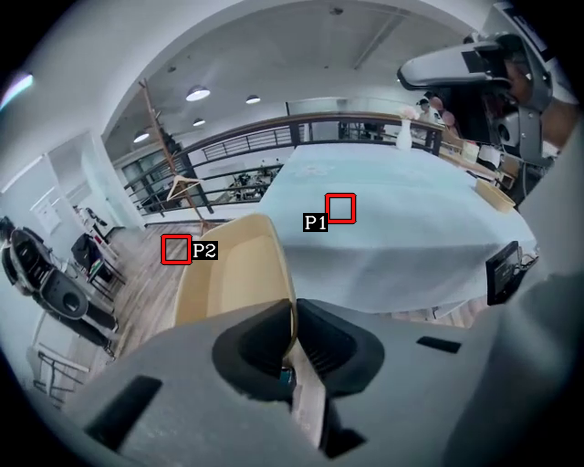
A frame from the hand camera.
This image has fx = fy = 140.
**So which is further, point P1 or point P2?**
point P2

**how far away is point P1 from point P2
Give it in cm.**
192 cm

